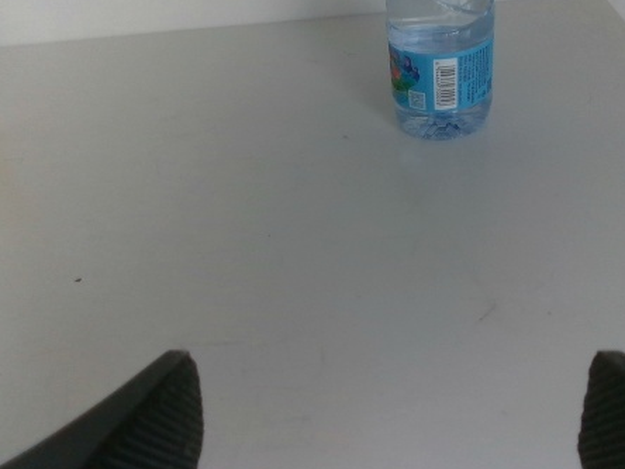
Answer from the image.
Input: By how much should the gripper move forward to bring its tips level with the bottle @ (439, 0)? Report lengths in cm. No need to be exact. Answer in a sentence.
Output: The bottle @ (439, 0) is 28 cm ahead.
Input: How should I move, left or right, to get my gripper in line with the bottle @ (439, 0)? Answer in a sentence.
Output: That's right.
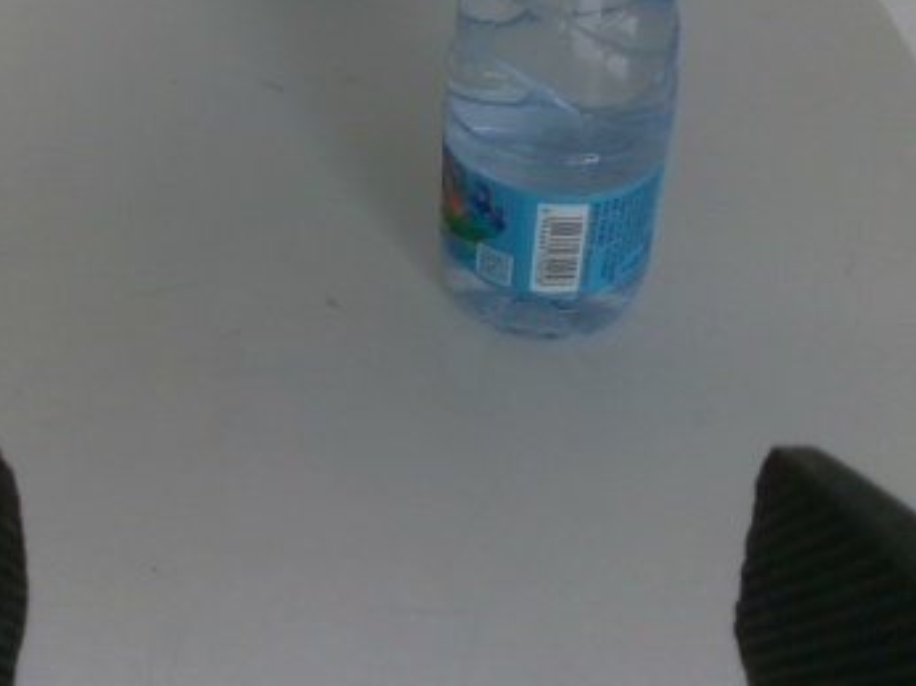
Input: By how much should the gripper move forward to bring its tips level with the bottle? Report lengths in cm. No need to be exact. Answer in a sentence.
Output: The bottle is 20 cm ahead.
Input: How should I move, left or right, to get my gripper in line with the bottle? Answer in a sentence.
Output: That's right.
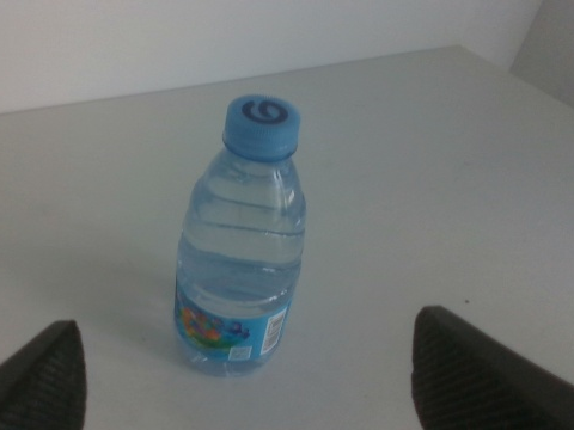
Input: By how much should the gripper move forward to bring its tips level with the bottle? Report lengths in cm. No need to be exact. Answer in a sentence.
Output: The bottle is 13 cm ahead.
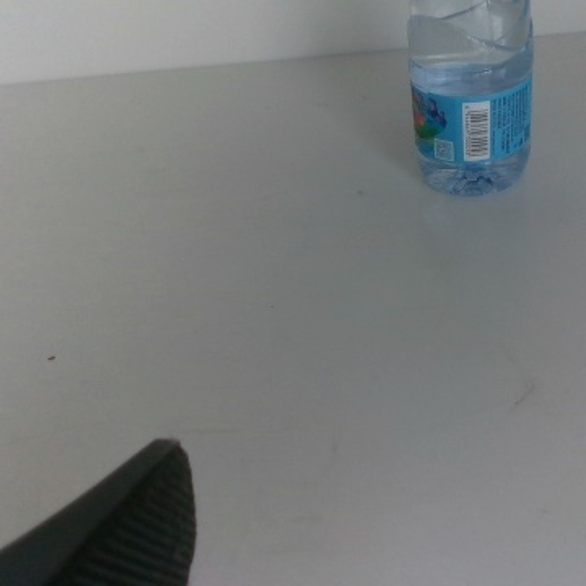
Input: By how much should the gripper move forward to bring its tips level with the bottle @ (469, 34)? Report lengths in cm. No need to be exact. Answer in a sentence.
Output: The bottle is 28 cm ahead.
